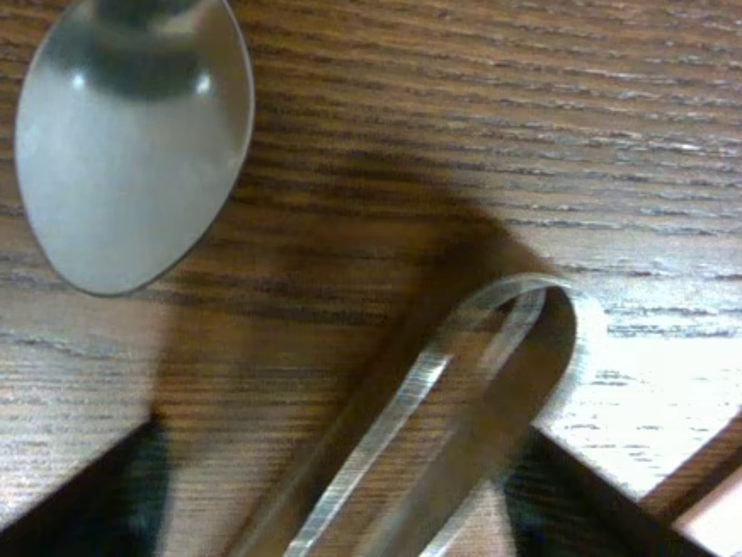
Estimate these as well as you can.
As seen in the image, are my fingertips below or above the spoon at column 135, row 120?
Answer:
The fingertips appear below the spoon at column 135, row 120 in the image.
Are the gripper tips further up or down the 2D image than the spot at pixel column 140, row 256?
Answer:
In the 2D image, the gripper tips appear further down.
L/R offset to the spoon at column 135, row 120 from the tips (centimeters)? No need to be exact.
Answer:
For the fingers to line up with the spoon at column 135, row 120, the hand should shift 2 cm to the left.
